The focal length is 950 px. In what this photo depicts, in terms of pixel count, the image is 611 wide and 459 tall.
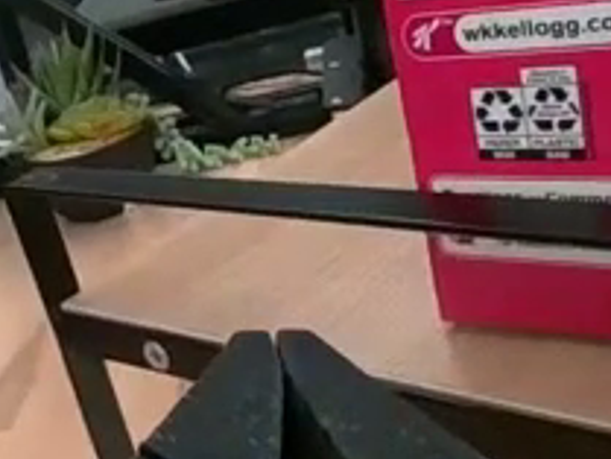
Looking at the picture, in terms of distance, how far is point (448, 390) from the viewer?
0.536 ft

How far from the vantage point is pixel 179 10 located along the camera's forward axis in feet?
3.63

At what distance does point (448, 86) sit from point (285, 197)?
0.03 m

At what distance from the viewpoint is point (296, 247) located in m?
0.23

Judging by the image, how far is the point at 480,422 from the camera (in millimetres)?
160

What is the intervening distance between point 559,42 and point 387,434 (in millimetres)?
82

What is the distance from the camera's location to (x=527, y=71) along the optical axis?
0.482ft

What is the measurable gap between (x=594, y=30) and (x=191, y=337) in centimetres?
10.3

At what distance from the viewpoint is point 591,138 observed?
0.479 feet

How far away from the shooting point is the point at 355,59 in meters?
0.79

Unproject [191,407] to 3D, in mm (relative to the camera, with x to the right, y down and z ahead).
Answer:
(-10, 16, 83)

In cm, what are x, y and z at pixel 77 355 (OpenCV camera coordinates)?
(-5.5, 3.0, 22.4)

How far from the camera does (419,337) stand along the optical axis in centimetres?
18.1

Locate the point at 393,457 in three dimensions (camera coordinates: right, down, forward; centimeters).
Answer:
(0.7, 1.8, 7.5)

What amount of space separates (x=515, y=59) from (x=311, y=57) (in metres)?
0.82

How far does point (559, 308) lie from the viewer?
165 millimetres

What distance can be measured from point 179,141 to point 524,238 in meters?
0.61

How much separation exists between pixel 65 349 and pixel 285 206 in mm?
90
